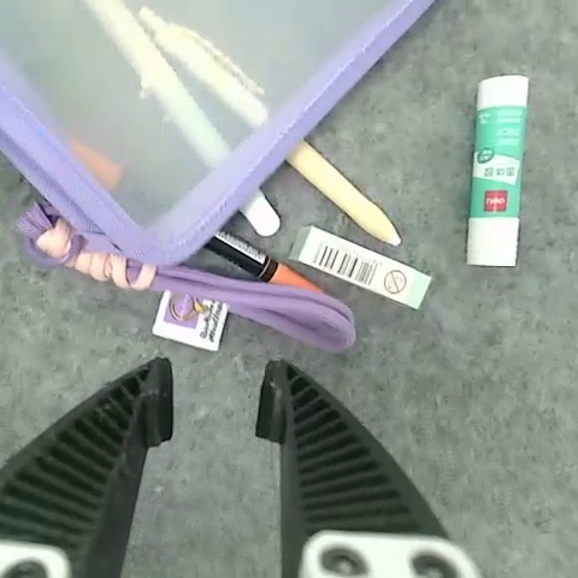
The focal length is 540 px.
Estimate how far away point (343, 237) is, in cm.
24.3
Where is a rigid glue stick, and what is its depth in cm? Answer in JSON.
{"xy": [502, 95], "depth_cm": 23.5}
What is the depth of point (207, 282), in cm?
22.8
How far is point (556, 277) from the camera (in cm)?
26.4
